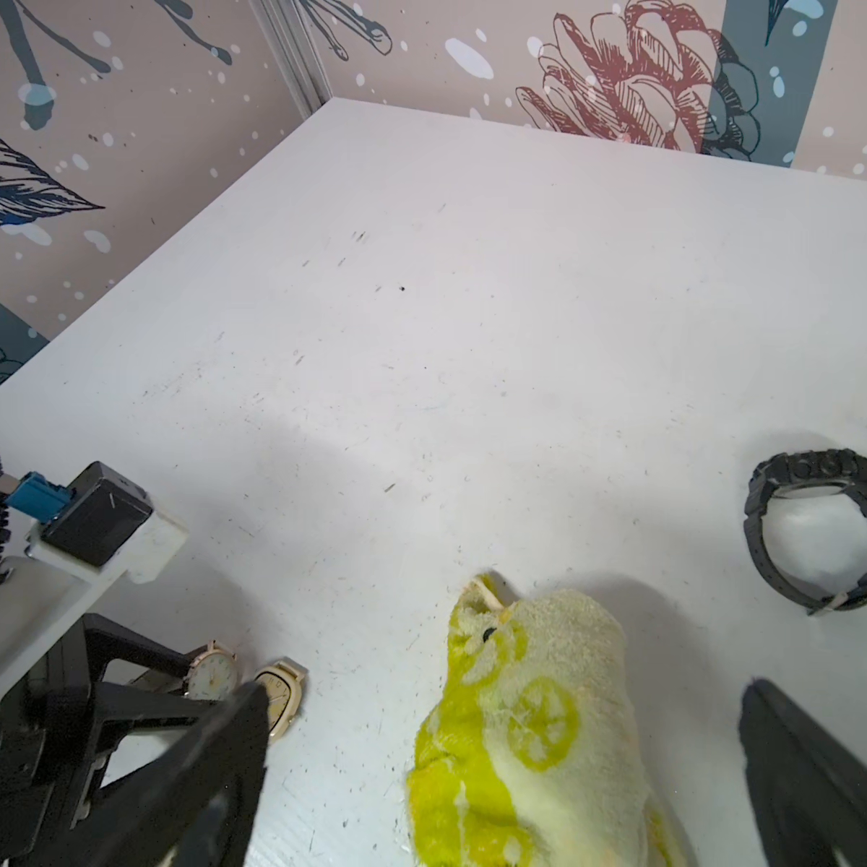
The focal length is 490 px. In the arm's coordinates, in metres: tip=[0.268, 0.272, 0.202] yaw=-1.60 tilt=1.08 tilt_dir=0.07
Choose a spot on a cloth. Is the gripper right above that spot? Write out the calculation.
Cloth: pixel (527, 722)
Spot straight below the gripper: (558, 748)
Error right in the picture ≈ -0.012 m
Error up in the picture ≈ 0.009 m
Picture right, in the arm's axes = (cos(yaw), sin(yaw)) = (cos(-1.60), sin(-1.60)) = (-0.029, -1.000)
Picture up, in the arm's axes = (-sin(yaw), cos(yaw)) = (1.000, -0.029)
Move = error right · picture right + error up · picture up = -0.012 · (-0.029, -1.000) + 0.009 · (1.000, -0.029) = (0.009, 0.012) m
Target = tip + move = (0.268, 0.272) + (0.009, 0.012) = (0.277, 0.284) m
Length of the move = √(0.009² + 0.012²) = 0.015 m
Lined up (within 0.02 m)? 0.015 < 0.02, so yes
